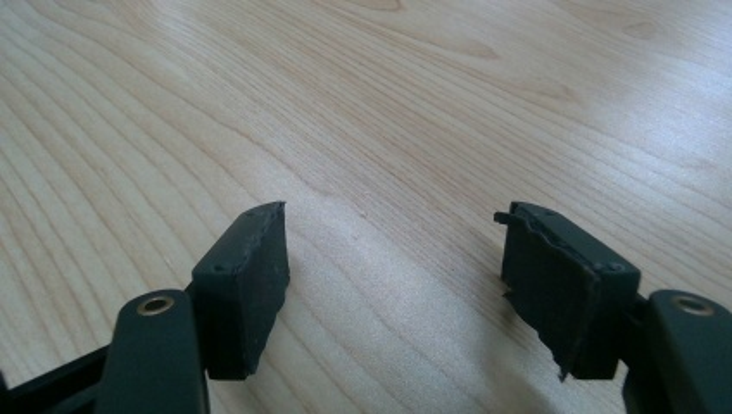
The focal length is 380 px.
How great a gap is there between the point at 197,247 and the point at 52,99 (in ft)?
0.308

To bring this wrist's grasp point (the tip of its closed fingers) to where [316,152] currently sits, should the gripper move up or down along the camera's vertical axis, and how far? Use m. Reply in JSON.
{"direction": "up", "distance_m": 0.025}

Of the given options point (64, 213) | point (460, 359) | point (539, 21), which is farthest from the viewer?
point (539, 21)

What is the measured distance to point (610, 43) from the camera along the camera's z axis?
16.0 cm

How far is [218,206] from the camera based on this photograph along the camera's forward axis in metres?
0.119

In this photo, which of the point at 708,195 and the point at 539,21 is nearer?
the point at 708,195

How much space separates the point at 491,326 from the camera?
10.0 cm

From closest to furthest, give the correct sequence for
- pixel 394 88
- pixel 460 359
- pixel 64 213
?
pixel 460 359 → pixel 64 213 → pixel 394 88

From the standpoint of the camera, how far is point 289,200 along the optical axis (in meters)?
0.120

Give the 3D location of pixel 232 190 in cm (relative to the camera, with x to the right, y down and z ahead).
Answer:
(-4.3, -0.5, 12.2)

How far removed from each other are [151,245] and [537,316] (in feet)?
0.349

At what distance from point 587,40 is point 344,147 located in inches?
4.69

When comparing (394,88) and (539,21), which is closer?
(394,88)

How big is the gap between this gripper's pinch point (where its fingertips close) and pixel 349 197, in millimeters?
19

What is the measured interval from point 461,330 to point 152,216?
99 millimetres

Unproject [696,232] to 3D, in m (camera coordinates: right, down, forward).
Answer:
(0.101, 0.008, 0.114)

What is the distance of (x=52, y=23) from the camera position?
16.7 centimetres

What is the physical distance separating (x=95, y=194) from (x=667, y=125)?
0.200 m

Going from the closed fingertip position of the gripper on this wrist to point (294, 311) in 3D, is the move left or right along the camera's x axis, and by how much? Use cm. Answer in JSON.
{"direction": "left", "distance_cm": 2.8}

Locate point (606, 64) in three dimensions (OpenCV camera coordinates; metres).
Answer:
(0.099, -0.058, 0.153)

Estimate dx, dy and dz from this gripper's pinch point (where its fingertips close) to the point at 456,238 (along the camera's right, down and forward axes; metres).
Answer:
(0.019, 0.003, 0.001)

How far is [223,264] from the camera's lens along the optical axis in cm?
6.4

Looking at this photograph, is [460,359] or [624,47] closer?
[460,359]

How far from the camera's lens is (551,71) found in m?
0.151

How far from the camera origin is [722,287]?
105mm

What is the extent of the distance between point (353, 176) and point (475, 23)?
0.325ft

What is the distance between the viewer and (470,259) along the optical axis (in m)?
0.110
